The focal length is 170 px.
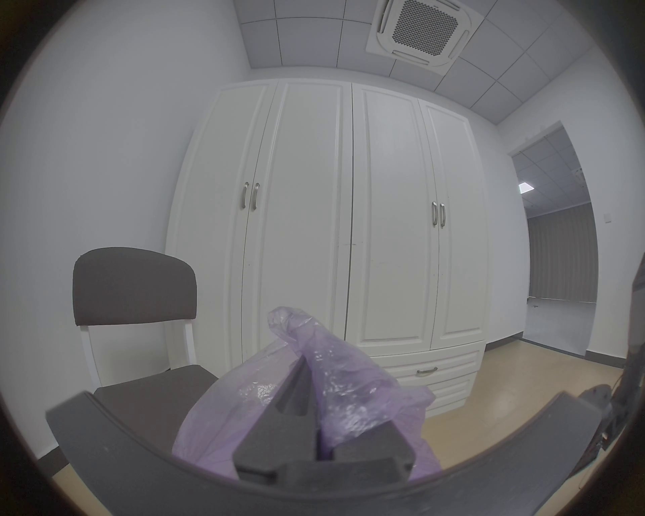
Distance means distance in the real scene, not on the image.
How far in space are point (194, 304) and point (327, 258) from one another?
1.610 feet

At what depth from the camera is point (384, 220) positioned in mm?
657

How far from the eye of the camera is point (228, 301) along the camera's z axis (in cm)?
61.2

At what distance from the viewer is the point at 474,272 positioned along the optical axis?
0.67 meters

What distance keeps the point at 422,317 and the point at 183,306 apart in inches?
34.93

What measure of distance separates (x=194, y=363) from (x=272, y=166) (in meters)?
0.80

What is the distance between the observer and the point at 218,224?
2.038 ft

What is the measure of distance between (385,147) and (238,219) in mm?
703

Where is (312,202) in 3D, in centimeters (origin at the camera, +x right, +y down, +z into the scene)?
(-3.7, -21.7, 64.4)

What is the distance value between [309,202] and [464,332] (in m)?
0.93

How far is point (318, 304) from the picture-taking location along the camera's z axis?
629 millimetres

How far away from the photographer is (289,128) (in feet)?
2.15

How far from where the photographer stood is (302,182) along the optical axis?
646mm

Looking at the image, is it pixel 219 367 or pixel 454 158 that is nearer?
pixel 219 367

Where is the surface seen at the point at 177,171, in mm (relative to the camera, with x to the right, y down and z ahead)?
(-804, -488, 726)

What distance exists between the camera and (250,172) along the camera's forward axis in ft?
2.09

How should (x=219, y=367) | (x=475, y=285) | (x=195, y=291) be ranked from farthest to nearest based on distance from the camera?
(x=475, y=285)
(x=219, y=367)
(x=195, y=291)

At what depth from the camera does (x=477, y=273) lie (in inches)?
26.52

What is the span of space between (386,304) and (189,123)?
4.606 ft

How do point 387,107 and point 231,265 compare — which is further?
point 387,107

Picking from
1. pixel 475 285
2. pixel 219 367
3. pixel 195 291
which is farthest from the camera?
pixel 475 285

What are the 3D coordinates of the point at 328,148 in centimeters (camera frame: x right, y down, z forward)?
(2.6, -46.6, 65.9)
